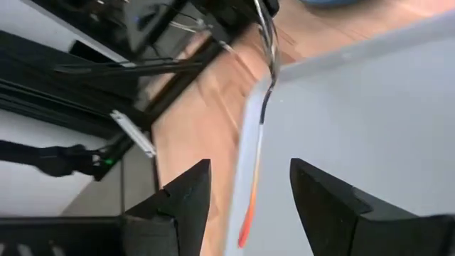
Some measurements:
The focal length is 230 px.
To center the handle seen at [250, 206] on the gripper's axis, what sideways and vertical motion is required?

The gripper should go 1.8 centimeters to the right and 18.0 centimeters down.

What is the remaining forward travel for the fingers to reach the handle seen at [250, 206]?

Roughly 19.2 centimeters ahead of the tips.

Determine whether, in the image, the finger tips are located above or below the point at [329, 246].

The finger tips appear above the point at [329, 246] in the image.

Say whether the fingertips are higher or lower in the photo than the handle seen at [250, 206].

The fingertips are higher in the photo.

